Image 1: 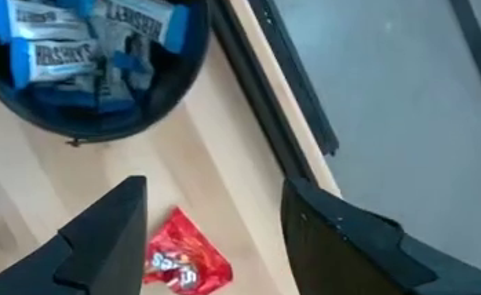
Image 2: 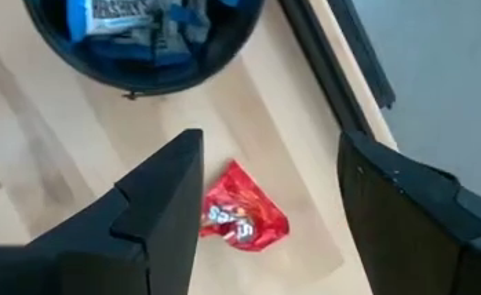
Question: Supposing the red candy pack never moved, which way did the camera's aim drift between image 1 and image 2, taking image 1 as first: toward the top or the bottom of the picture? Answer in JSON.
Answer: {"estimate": "the bottom"}

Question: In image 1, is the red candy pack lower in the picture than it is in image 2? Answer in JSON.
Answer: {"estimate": "yes"}

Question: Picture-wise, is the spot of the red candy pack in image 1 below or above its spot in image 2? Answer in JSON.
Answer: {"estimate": "below"}

